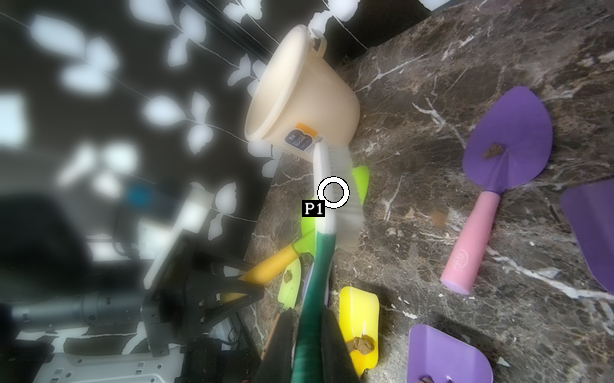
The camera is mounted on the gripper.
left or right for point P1 right
